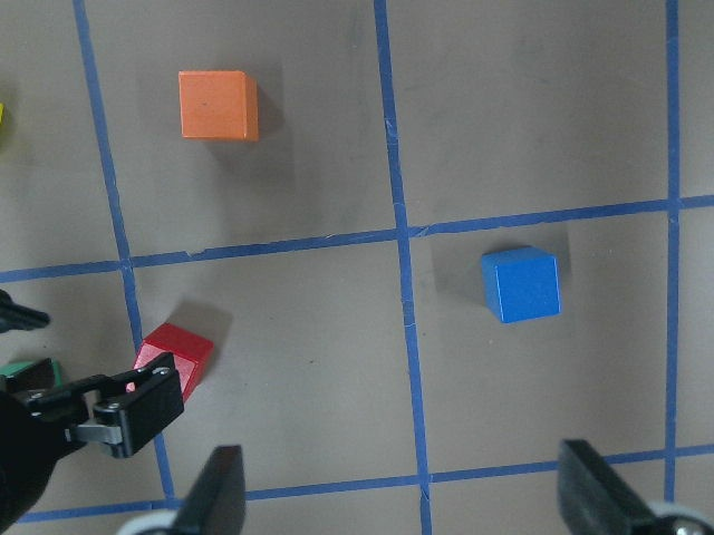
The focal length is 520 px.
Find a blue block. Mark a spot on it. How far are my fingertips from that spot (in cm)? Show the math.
Where the fingertips would meet: pixel (397, 454), depth ~ 16.0 cm
Blue block: pixel (521, 290), depth ~ 41.2 cm
Ahead = object depth - fingertip depth = 41.2 - 16.0 = 25.2 cm
Right of the fingertips ~ 11.7 cm
Down from the fingertips ~ -4.0 cm
Total distance = sqrt(ahead**2 + right**2 + down**2) = sqrt(25.2**2 + 11.7**2 + (-4.0)**2) = 28.1 cm
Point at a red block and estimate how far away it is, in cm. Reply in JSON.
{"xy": [192, 350], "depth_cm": 43.9}
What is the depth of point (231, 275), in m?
0.460
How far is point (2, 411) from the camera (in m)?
0.242
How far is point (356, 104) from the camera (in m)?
0.433
